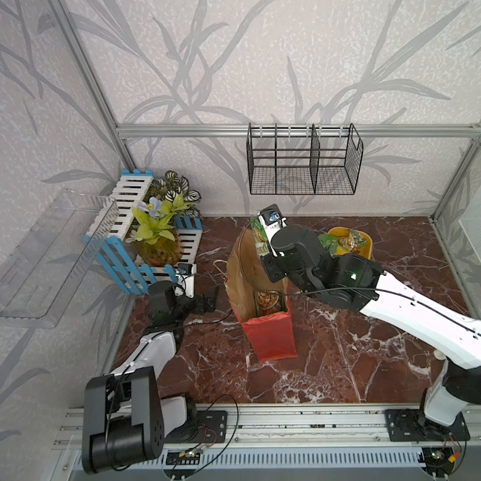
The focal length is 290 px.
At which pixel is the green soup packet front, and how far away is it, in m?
(268, 302), 0.959 m
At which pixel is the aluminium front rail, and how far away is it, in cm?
(234, 426), 75.8 cm
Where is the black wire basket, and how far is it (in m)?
(281, 160), 1.083 m
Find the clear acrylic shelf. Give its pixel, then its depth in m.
(37, 283), 0.685 m
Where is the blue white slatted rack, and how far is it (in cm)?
(106, 240), 79.3 cm
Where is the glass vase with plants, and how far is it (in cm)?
(169, 195), 89.9 cm
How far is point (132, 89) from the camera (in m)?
0.88
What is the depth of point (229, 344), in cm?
89.5
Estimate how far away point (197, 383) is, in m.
0.82
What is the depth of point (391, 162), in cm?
108.9
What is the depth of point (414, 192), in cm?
119.7
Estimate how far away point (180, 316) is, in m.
0.74
